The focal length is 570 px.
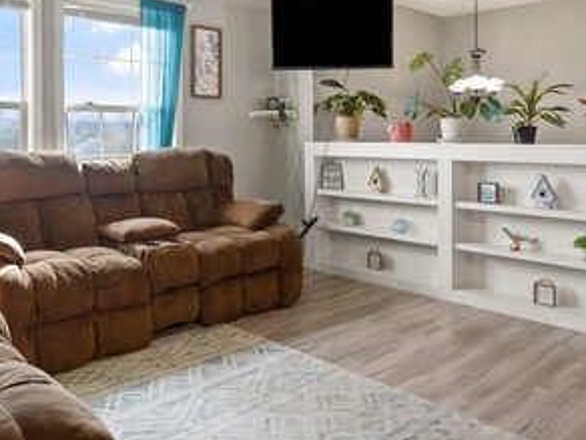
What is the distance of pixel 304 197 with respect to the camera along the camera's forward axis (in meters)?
5.35

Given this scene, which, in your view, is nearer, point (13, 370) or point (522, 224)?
point (13, 370)

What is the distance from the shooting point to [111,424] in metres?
2.56

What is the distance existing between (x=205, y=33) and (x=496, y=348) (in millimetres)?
3406

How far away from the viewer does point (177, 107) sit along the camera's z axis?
473 cm

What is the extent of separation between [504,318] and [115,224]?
2.63 metres

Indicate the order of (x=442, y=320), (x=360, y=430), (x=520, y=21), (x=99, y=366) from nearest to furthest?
(x=360, y=430), (x=99, y=366), (x=442, y=320), (x=520, y=21)

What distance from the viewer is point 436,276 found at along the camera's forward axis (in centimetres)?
433

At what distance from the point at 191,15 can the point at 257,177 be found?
5.24 ft

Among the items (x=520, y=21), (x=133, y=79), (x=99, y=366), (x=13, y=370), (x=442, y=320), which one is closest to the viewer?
(x=13, y=370)

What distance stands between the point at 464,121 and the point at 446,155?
1.20 ft

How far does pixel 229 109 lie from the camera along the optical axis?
5109 mm

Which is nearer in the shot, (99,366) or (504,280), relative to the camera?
(99,366)

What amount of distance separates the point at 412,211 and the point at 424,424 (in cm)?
226

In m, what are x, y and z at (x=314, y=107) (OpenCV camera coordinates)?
(0.20, -1.05, 5.15)

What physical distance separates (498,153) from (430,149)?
53 cm

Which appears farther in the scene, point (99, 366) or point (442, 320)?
point (442, 320)

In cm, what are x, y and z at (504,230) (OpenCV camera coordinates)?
(149, 6, 399)

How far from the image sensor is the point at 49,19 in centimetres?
397

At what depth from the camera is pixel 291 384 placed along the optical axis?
2.88 meters

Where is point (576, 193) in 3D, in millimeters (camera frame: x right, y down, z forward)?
(1818, -177, 3574)

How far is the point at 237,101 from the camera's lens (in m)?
5.16

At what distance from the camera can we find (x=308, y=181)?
5178 mm
